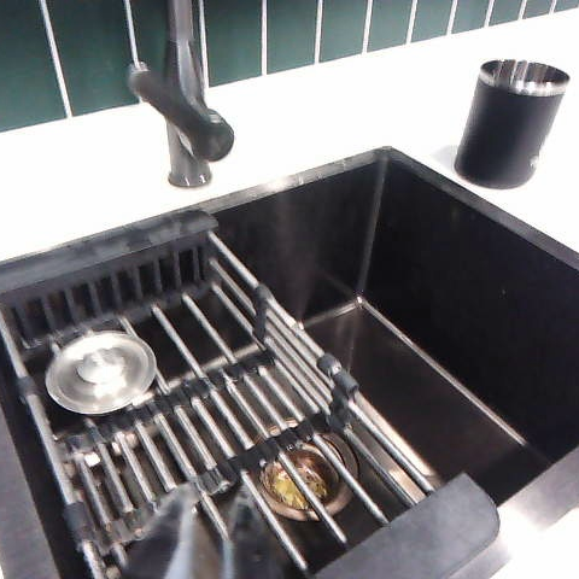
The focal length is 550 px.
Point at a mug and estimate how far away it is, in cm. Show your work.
Location: (510, 109)
Opposite edges: (494, 189), (528, 60)
Span in pixels = √((528 - 494)² + (189 - 60)²) = 133 px
True span ≈ 13.3 cm
Depth = focal length × true span / span in pixels = 550 × 13.3 / 133 = 55.0 cm
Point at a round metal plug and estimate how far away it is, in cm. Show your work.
Location: (100, 372)
Opposite edges: (50, 396), (149, 350)
Span in pixels = √((149 - 50)² + (396 - 350)²) = 109 px
True span ≈ 8.5 cm
Depth = focal length × true span / span in pixels = 550 × 8.5 / 109 = 42.9 cm
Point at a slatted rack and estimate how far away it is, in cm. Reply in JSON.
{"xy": [186, 397], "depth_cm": 44.7}
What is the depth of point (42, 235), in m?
0.50
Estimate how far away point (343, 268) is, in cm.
69.1
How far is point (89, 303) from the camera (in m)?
0.49
